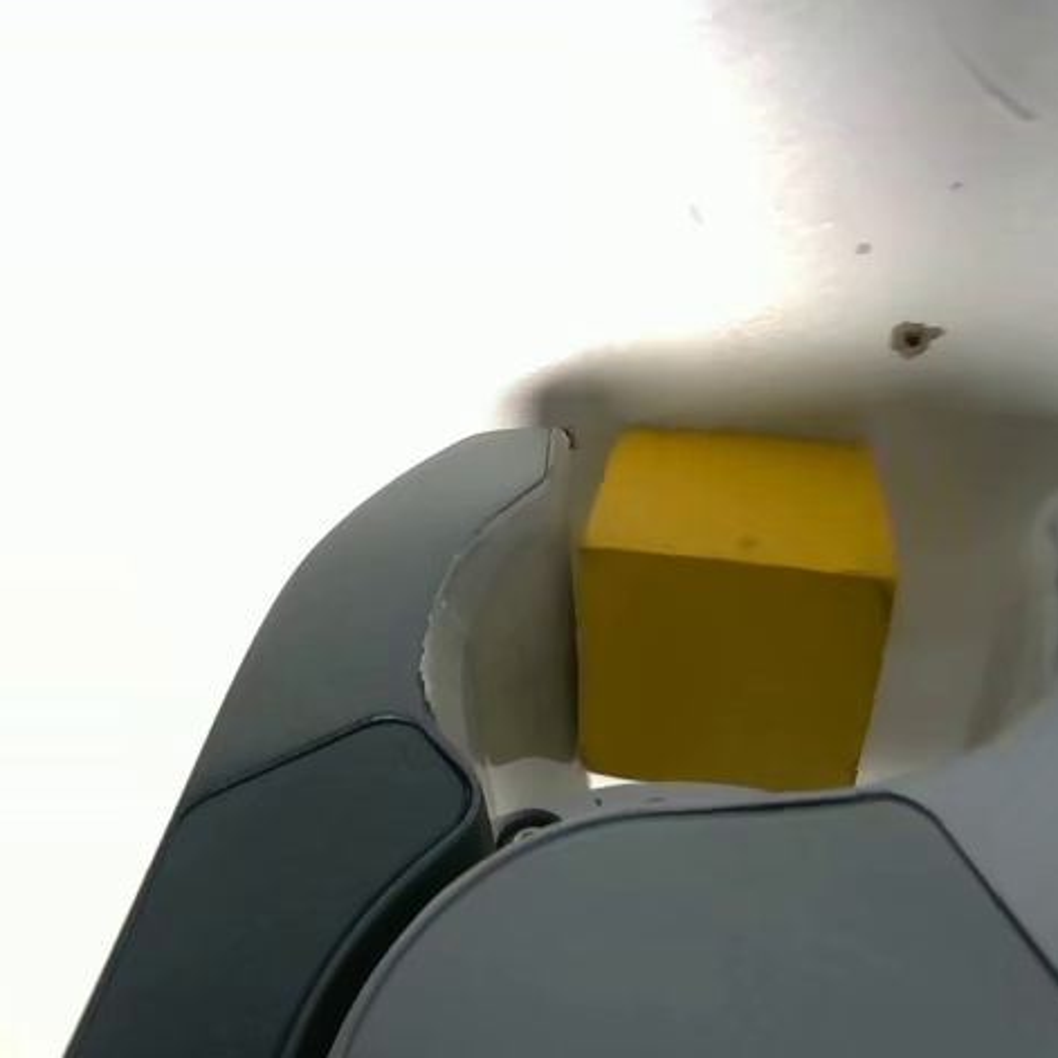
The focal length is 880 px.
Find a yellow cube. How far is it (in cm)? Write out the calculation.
Pixel: (735, 564)
Edges: (579, 598), (886, 622)
Size in the image = √((886 - 579)² + (622 - 598)²) = 308 px
Physical size ≈ 3.9 cm
Depth = focal length · physical size / size in the image = 880 · 3.9 / 308 = 11.1 cm
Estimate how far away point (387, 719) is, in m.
0.07
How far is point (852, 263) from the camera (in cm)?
12.7
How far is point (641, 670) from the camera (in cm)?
12.0
